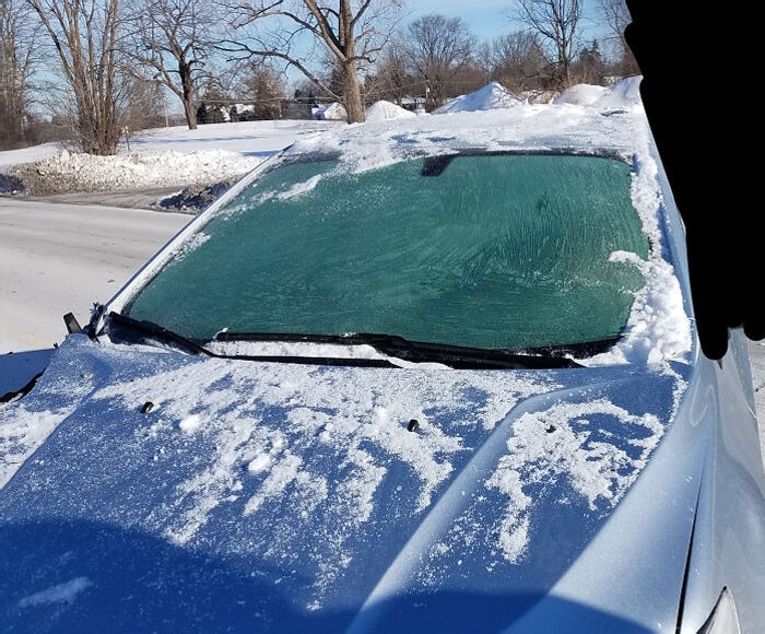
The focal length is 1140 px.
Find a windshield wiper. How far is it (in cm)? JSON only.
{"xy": [422, 351], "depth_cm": 252.0}
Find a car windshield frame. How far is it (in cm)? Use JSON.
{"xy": [332, 155], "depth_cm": 333.7}
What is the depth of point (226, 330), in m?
2.73
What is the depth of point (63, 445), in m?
2.31
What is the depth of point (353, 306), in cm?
272.6
